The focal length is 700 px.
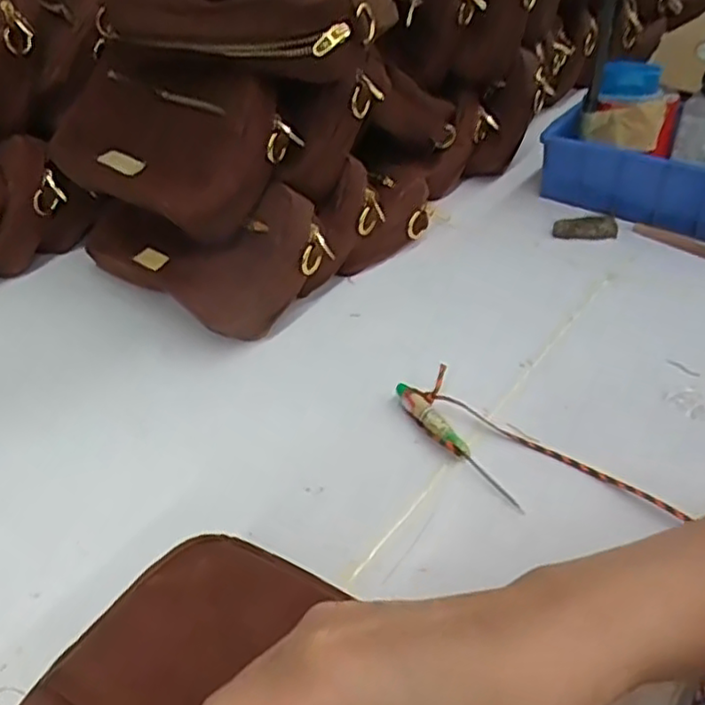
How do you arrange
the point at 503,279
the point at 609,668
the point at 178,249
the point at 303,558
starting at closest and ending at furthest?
1. the point at 609,668
2. the point at 303,558
3. the point at 178,249
4. the point at 503,279

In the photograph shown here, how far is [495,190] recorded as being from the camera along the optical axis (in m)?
0.699

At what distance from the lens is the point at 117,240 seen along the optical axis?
0.554 meters

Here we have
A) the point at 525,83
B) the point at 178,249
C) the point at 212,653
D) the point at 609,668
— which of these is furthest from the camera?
the point at 525,83

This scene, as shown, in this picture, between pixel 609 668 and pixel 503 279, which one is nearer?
pixel 609 668

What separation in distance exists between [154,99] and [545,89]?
0.377m

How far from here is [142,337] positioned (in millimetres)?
523

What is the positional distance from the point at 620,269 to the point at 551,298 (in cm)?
5.9

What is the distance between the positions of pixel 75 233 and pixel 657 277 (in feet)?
1.623

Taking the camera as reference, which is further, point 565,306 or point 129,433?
point 565,306

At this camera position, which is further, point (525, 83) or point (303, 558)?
point (525, 83)

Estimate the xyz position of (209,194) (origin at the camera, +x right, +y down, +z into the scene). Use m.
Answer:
(-0.100, -0.110, 0.489)

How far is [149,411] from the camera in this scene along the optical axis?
46.4cm

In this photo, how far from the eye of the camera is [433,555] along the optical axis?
374mm

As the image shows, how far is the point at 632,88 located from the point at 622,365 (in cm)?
33.3

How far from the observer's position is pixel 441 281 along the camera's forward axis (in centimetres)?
59.1

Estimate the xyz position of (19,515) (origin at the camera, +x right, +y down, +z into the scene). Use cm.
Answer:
(-19.8, 9.7, 41.6)

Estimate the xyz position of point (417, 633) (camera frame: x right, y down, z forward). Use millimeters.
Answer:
(19, 83, 206)

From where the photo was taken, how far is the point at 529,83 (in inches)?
26.18

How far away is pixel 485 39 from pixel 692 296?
27.8cm

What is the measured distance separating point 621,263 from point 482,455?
0.251m

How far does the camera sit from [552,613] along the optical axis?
21.6 cm

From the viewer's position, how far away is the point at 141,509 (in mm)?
406
